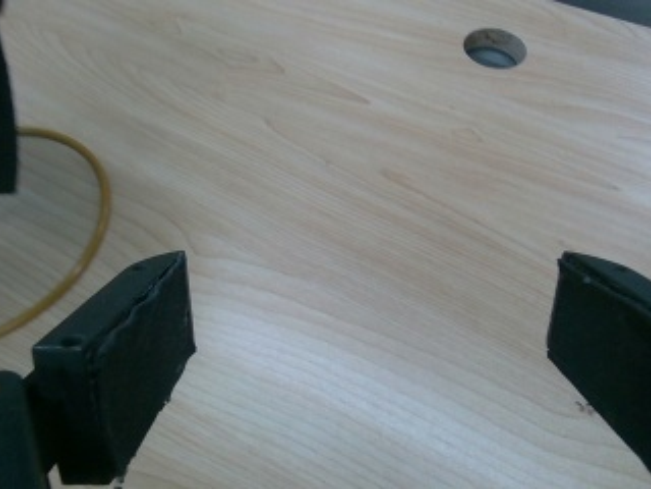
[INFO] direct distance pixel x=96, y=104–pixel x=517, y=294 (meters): 0.314
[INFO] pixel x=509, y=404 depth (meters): 0.218
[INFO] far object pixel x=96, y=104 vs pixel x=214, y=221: pixel x=96, y=104
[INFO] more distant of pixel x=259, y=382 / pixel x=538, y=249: pixel x=538, y=249
